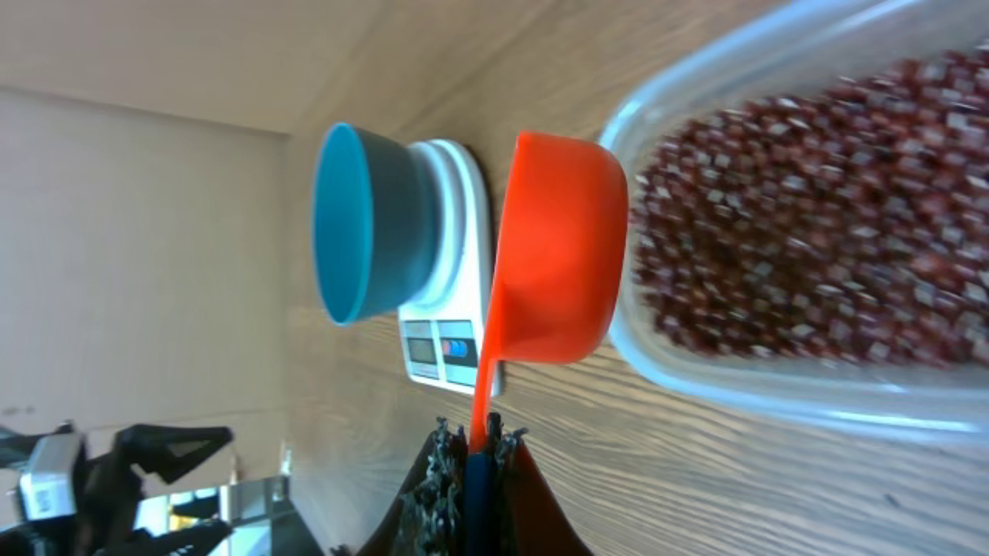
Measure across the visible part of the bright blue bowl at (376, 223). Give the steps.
Real size ~ 13.7 cm
Opposite edges: (376, 135), (376, 314)
Apparent size = 314 - 135 = 179 px
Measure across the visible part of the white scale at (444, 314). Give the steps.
Real size ~ 21.4 cm
Opposite edges: (438, 385), (454, 143)
Apparent size = sqrt((454 - 438)**2 + (385 - 143)**2) = 243 px
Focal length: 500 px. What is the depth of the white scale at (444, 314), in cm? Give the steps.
Depth = focal length * real size / apparent size = 500 * 21.4 / 243 = 44.0 cm
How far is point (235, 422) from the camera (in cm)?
108.1
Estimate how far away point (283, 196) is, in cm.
112.6
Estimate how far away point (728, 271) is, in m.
0.184
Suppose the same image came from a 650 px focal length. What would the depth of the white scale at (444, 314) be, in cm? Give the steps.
Depth = focal length * real size / apparent size = 650 * 21.4 / 243 = 57.2 cm
